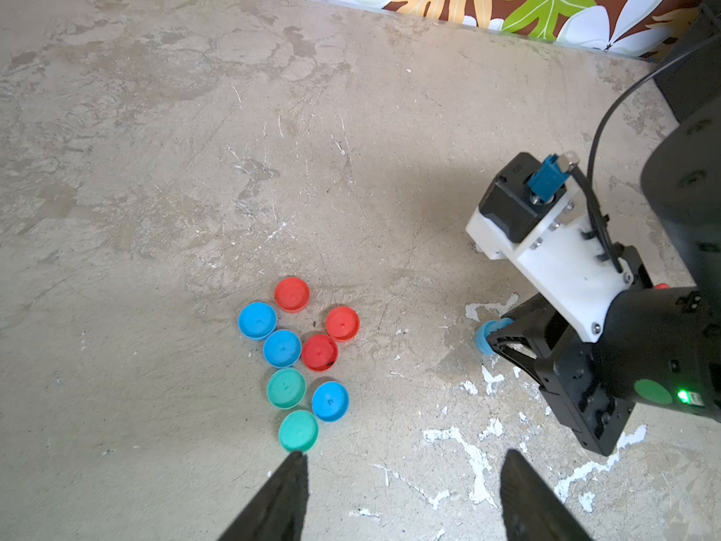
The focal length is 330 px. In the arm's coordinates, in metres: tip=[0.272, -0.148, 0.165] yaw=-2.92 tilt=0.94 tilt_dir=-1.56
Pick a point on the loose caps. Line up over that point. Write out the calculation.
Loose caps: at (295, 351)
Where the gripper would land: (349, 458)
Offset right in the picture ≈ -0.045 m
Offset up in the picture ≈ 0.067 m
Picture right, in the arm's axes = (cos(yaw), sin(yaw)) = (cos(-2.92), sin(-2.92)) = (-0.976, -0.220)
Picture up, in the arm's axes = (-sin(yaw), cos(yaw)) = (0.220, -0.976)
Move = offset right * picture right + offset up * picture up = -0.045 * (-0.976, -0.220) + 0.067 * (0.220, -0.976) = (0.059, -0.055) m
Target = tip + move = (0.272, -0.148) + (0.059, -0.055) = (0.331, -0.203) m
Length of the move = sqrt(0.059^2 + (-0.055)^2) = 0.081 m
Lined up before the move (within 0.02 m)? 0.081 >= 0.02, so no
